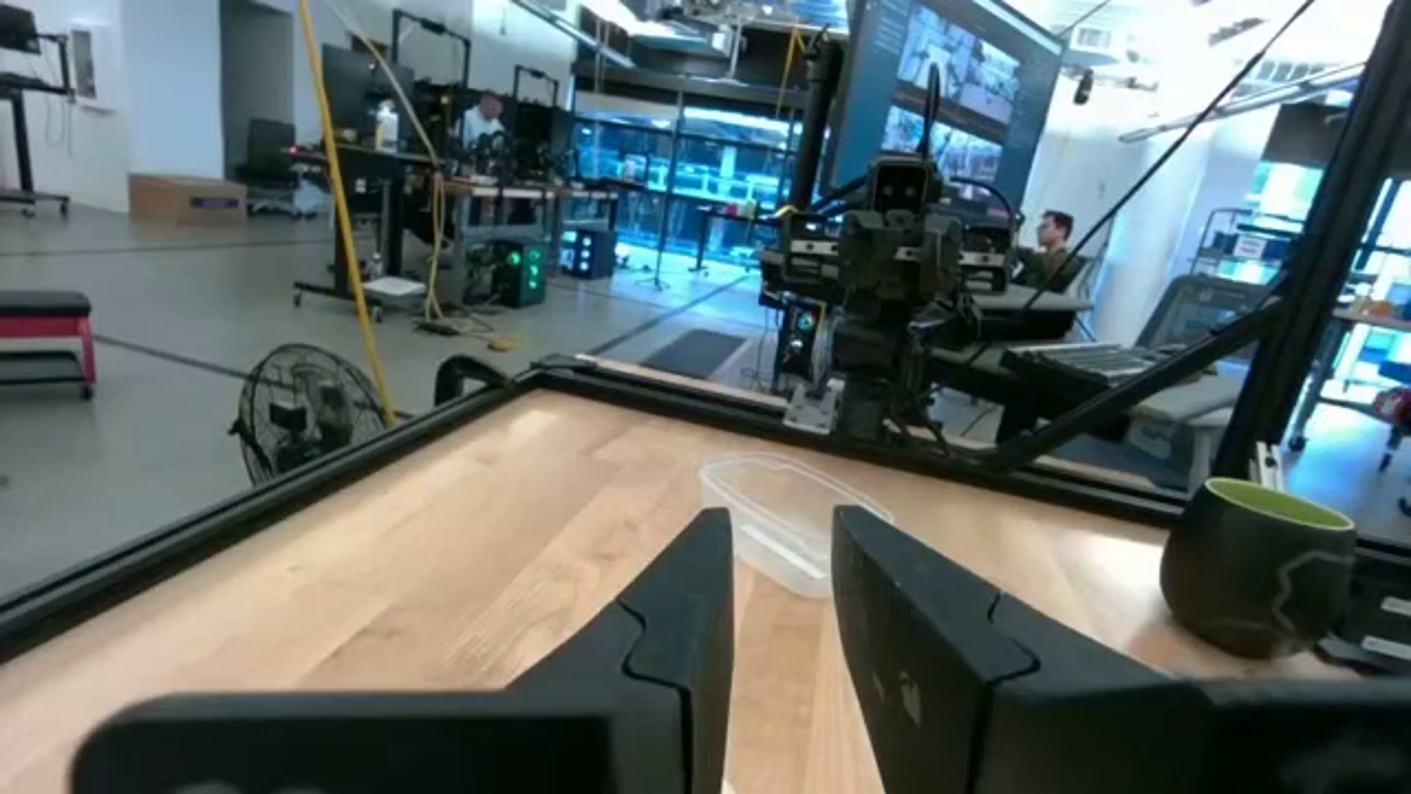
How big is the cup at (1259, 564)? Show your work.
Actual size ≈ 12.2 cm
Edges: (1230, 652), (1283, 493)
Size in the image = √((1283 − 1230)² + (652 − 493)²) = 168 px
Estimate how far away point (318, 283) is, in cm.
482.9
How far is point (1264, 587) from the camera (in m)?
0.47
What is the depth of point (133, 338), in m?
3.39
